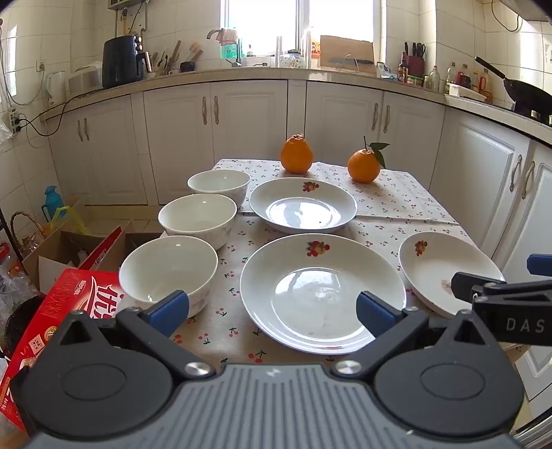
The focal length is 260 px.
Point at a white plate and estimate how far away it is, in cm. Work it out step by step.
Position in the image: (294, 204)
Opposite edges: (251, 207), (356, 203)
Span in the image = √((356 − 251)² + (207 − 203)²) = 105 px
Actual span ≈ 18.1 cm
Depth = focal length × actual span / span in the image = 260 × 18.1 / 105 = 44.8 cm
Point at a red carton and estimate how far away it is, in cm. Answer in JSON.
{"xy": [95, 292], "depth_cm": 44.5}
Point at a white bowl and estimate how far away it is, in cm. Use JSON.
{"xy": [202, 216], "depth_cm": 38.8}
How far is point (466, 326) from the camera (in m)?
0.070
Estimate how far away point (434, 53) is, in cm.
105.6
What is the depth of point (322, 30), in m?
1.325
